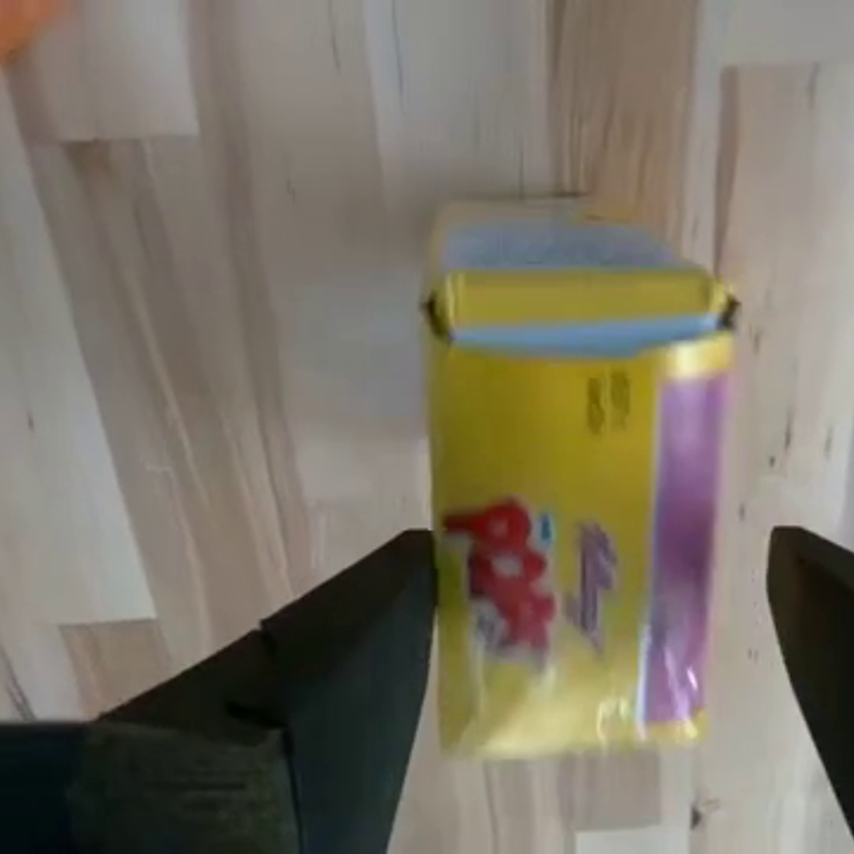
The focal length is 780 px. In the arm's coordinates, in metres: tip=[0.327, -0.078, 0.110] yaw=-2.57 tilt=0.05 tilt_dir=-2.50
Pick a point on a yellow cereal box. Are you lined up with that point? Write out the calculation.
Yellow cereal box: at (572, 500)
Going straight down, the gripper lands at: (614, 558)
Error right in the image ≈ -0.006 m
Error up in the image ≈ 0.012 m
Image right, in the arm's axes = (cos(yaw), sin(yaw)) = (cos(-2.57), sin(-2.57)) = (-0.841, -0.541)
Image up, in the arm's axes = (-sin(yaw), cos(yaw)) = (0.541, -0.841)
Move = error right × image right + error up × image up = -0.006 × (-0.841, -0.541) + 0.012 × (0.541, -0.841) = (0.012, -0.007) m
Target = tip + move = (0.327, -0.078) + (0.012, -0.007) = (0.339, -0.085) m
Distance to move = √(0.012² + (-0.007)²) = 0.014 m
Lined up (within 0.02 m)? 0.014 < 0.02, so yes
